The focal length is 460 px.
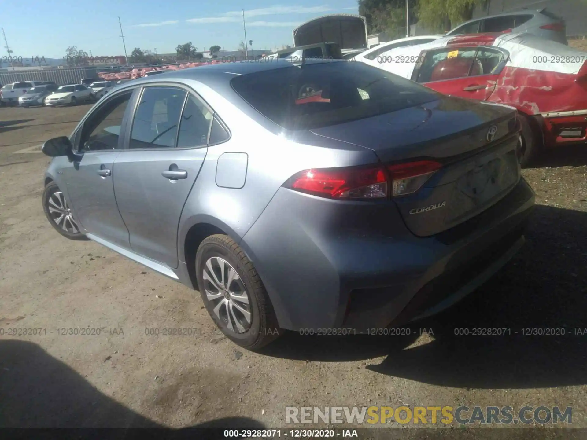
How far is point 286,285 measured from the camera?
240cm

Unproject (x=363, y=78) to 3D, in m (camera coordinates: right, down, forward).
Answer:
(0.50, -1.01, 3.31)

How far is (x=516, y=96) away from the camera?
526 cm

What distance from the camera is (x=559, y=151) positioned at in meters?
6.12

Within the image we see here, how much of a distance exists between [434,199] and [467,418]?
3.55ft

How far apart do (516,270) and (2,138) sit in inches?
668

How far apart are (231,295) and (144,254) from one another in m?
1.08

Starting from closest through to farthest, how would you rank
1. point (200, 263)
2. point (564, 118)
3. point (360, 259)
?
point (360, 259) < point (200, 263) < point (564, 118)

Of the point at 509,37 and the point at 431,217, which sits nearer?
the point at 431,217

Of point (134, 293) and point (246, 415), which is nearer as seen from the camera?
point (246, 415)

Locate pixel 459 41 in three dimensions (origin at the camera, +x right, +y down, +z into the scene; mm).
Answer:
(2201, -2367, 6152)

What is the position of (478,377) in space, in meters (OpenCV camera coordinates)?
(1.00, 0.85, 2.50)

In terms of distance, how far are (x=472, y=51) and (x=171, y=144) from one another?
4.53 meters

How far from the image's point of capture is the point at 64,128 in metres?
17.1

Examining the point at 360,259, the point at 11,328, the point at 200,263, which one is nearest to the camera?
the point at 360,259

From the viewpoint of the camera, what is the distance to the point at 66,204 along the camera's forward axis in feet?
15.5

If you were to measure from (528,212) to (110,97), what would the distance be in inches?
128

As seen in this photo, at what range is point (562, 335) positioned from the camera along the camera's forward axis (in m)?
2.71

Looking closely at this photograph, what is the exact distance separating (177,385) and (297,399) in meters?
0.74

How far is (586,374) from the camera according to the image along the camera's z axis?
7.95 ft

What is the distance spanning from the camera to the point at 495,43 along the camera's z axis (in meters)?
5.71

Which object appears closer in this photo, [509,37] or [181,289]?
[181,289]

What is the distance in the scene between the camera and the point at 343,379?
104 inches
